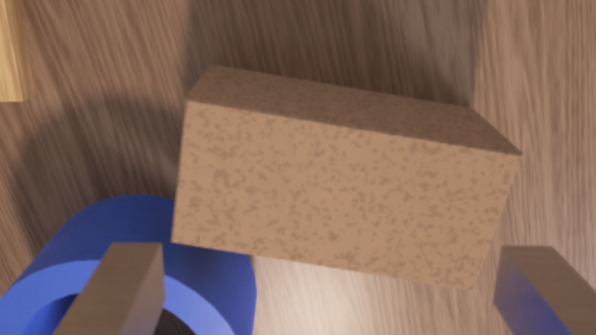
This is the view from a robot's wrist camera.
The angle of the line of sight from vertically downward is 25°.
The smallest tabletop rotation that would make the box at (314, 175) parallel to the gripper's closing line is 9°.
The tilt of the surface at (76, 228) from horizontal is 90°.
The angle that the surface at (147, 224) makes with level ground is 90°.
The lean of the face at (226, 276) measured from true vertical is 0°.
